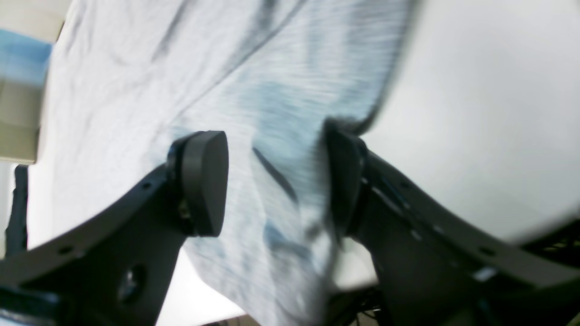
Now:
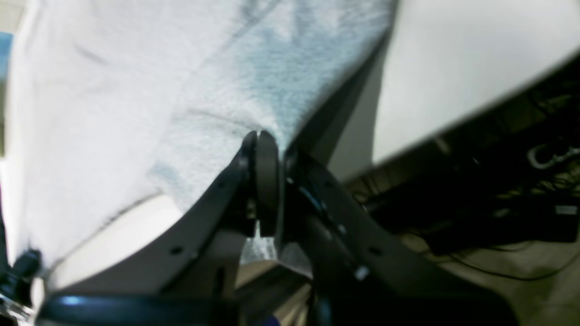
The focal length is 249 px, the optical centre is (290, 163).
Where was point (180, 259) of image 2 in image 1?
on the gripper
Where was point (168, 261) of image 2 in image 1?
on the gripper
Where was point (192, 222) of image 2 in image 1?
on the gripper
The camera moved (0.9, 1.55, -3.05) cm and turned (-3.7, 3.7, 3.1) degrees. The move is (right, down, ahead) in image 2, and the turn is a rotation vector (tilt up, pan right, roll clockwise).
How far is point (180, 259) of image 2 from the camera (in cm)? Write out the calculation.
In image 1: it moves with the camera, so can't triangulate
Estimated depth ≈ 5.5 cm
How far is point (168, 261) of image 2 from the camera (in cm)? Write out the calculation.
In image 1: it moves with the camera, so can't triangulate
Estimated depth ≈ 5.4 cm
